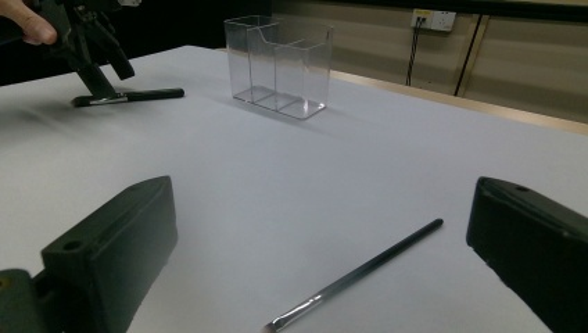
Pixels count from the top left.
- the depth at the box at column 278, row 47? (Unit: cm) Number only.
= 33.8
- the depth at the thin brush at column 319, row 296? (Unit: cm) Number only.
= 17.5
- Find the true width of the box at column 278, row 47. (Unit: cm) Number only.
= 13.3
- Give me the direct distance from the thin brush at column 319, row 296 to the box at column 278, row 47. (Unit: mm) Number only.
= 266
